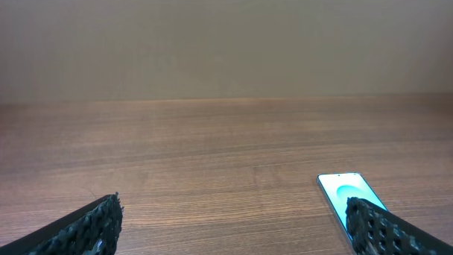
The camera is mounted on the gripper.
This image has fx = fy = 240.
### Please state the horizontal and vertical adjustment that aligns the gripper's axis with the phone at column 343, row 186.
Right: 15.0 cm, down: 15.9 cm

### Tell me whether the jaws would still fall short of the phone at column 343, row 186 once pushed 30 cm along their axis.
No

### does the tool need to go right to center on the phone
Yes

